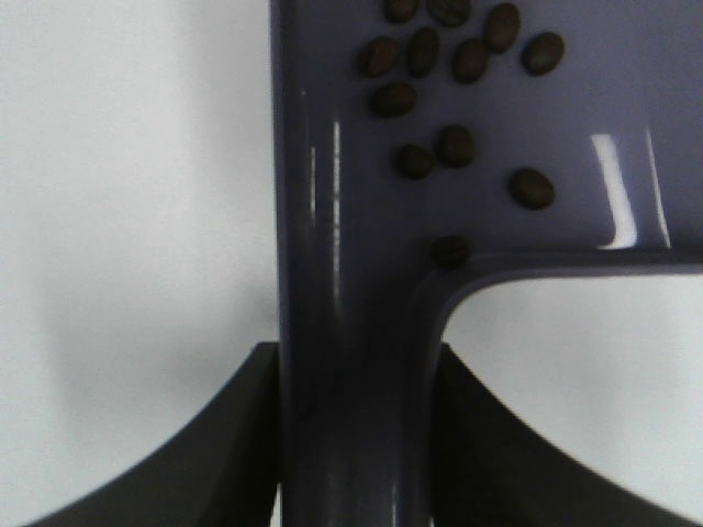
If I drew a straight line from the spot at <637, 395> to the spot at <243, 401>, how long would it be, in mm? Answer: 126 millimeters
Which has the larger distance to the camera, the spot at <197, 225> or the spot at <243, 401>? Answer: I think the spot at <197, 225>.
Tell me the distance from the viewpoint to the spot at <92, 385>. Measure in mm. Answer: Looks like 151 millimeters.
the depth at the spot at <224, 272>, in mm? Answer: The camera is 152 millimeters from the spot at <224, 272>.
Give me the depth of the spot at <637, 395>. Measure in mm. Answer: Roughly 161 millimeters.
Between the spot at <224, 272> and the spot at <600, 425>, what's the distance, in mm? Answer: My estimate is 118 millimeters.
